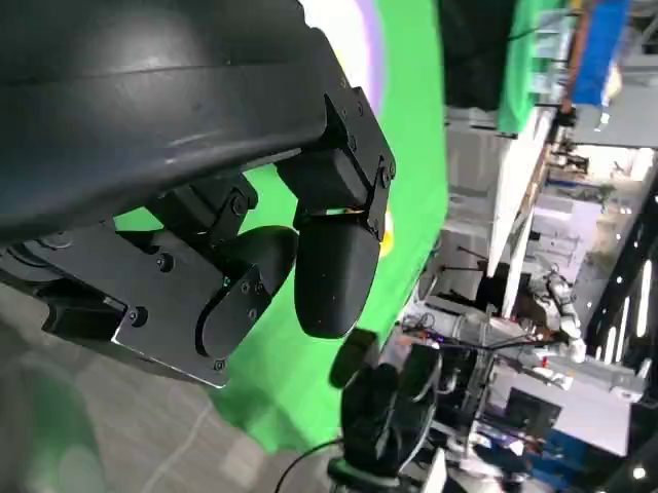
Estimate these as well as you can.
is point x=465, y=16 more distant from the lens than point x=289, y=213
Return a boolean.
true
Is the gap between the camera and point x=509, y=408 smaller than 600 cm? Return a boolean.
true
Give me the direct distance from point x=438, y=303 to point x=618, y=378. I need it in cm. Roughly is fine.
About 106 cm, straight-line.
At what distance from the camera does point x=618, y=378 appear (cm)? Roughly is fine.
Somewhere near 222 cm.
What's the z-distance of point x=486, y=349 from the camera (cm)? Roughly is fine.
Approximately 245 cm.
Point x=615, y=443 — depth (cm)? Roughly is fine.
Depth: 262 cm.
